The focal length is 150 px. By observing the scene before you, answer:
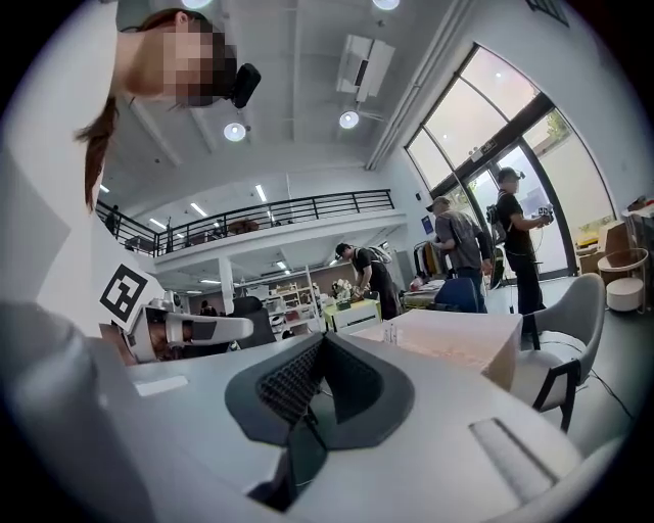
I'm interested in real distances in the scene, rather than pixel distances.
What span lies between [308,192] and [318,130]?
7.220 ft

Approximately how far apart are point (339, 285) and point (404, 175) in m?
4.107

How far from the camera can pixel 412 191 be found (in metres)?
3.883

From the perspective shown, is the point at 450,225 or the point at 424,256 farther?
the point at 424,256

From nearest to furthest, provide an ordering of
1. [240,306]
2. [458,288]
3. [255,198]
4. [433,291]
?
[458,288] < [240,306] < [433,291] < [255,198]

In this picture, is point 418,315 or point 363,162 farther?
point 363,162

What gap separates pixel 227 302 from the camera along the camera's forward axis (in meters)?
3.332

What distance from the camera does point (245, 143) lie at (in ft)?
13.851

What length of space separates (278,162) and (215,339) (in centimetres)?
555.3

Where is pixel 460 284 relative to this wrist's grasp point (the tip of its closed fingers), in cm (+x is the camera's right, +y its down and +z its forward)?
(117.0, 17.3, 98.5)

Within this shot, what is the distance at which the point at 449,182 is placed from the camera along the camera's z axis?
9.362ft

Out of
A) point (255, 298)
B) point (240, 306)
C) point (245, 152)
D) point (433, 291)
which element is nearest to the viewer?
point (240, 306)

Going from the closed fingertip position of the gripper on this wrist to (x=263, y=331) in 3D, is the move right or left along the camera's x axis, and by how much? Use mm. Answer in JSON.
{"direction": "left", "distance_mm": 660}

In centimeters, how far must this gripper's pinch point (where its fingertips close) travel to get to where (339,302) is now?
190.1

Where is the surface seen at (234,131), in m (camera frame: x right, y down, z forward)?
(-2.172, -2.999, 2.683)

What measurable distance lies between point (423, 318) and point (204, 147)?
680.2 centimetres

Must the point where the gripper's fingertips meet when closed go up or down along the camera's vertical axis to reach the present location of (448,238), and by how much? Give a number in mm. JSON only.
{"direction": "up", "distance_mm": 247}

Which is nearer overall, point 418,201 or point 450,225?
point 450,225

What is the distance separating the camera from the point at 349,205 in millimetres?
4525

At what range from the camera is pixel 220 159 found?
4054mm

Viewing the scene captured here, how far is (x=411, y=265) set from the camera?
4.583 meters

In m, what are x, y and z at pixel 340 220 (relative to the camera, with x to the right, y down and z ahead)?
(0.366, -1.025, 4.015)

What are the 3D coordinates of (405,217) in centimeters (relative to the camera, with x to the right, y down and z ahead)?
(243.1, -129.6, 441.9)

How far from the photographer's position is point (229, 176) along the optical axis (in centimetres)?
415.3

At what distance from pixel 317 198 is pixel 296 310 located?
310.9 cm

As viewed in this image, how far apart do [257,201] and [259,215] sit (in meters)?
1.876

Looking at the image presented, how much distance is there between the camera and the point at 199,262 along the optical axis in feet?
11.050
